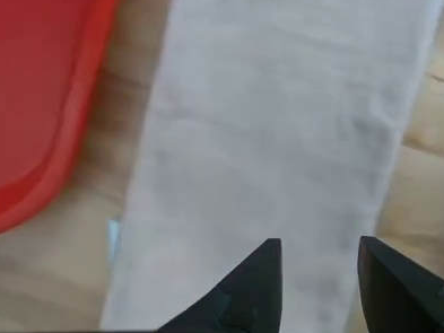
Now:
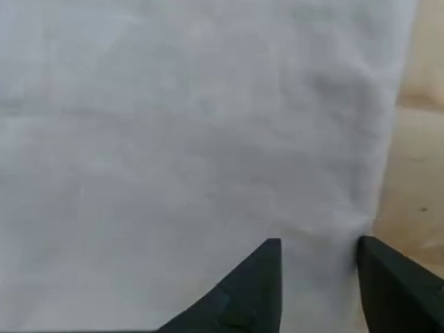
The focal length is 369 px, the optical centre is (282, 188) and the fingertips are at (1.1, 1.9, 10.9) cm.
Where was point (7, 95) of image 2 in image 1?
[181, 106]
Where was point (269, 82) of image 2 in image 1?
[329, 119]
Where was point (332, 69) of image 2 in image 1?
[366, 117]
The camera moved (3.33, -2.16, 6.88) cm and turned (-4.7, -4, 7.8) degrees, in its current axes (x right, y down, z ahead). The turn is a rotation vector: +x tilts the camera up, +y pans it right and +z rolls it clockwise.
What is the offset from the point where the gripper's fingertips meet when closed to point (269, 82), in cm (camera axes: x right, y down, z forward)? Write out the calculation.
Same point in image 1: (329, 119)
Lens distortion: small
Corrected for the turn = (329, 119) rotated by (4.7, 4, -7.8) degrees = (344, 79)
Parallax in x = 344 − 269 = 75 px
Pixels from centre = 344 − 282 = 62 px
Depth = (focal length × move right − pixels from centre × move ahead) ÷ parallax = (369 × 3.33 − 62 × 6.88) ÷ 75 = (1228.77 − 426.56) ÷ 75 = 802.21 ÷ 75 = 10.7 cm
Right of the camera = (x − centre x) × depth ÷ focal length = (269 − 282) × 10.7 ÷ 369 = -0.4 cm
Down from the camera = (y − centre y) × depth ÷ focal length = (82 − 188) × 10.7 ÷ 369 = -3.1 cm
Offset = (right, down, depth) − fingertips = (-0.4, -3.1, 10.7) − (1.1, 1.9, 10.9) = (-1.5, -5.0, -0.2) cm
Is that point where the fingertips would close? no
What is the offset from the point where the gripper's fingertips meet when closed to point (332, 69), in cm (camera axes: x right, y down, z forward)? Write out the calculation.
Same point in image 1: (366, 117)
Lens distortion: small
Corrected for the turn = (366, 117) rotated by (4.7, 4, -7.8) degrees = (383, 70)
Parallax in x = 383 − 332 = 51 px
Pixels from centre = 383 − 282 = 101 px
Depth = (focal length × move right − pixels from centre × move ahead) ÷ parallax = (369 × 3.33 − 101 × 6.88) ÷ 51 = (1228.77 − 694.88) ÷ 51 = 533.89 ÷ 51 = 10.5 cm
Right of the camera = (x − centre x) × depth ÷ focal length = (332 − 282) × 10.5 ÷ 369 = 1.4 cm
Down from the camera = (y − centre y) × depth ÷ focal length = (69 − 188) × 10.5 ÷ 369 = -3.4 cm
Offset = (right, down, depth) − fingertips = (1.4, -3.4, 10.5) − (1.1, 1.9, 10.9) = (0.3, -5.3, -0.4) cm
Is that point where the fingertips would close? no
